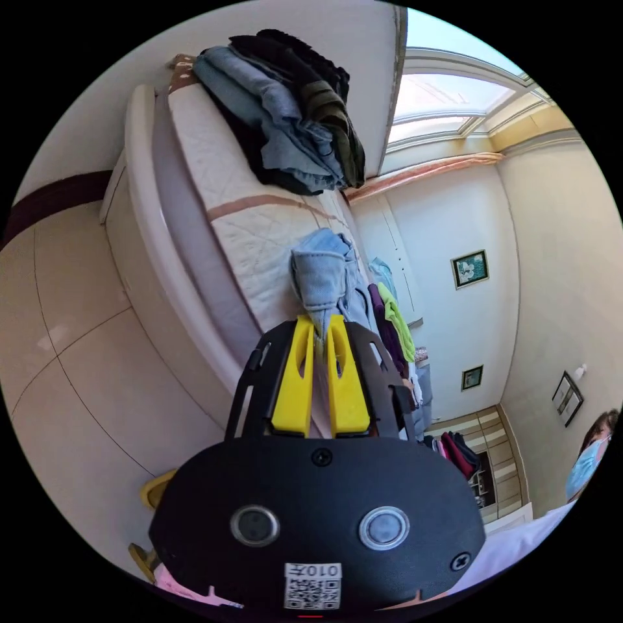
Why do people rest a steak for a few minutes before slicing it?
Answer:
Resting helps the meat hold on to its juices, so less runs out when you cut it.
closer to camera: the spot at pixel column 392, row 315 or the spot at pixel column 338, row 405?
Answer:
spot at pixel column 338, row 405
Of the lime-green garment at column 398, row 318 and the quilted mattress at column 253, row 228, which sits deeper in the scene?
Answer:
lime-green garment
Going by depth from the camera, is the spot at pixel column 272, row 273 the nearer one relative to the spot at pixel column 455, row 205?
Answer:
yes
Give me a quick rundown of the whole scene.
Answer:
A black gripper with yellow fingers is pinching a blue denim item over a bed with a pale quilted cover. There's a pile of folded dark and denim clothes on the bed, with more colourful clothes further along. Around it are a tiled floor, a window, framed pictures on the walls, and a person in a blue face mask at the right edge.
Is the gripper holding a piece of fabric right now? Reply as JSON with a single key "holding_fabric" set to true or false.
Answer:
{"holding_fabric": true}
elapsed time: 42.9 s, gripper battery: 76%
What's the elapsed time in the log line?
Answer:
The elapsed time is 42.9 s.
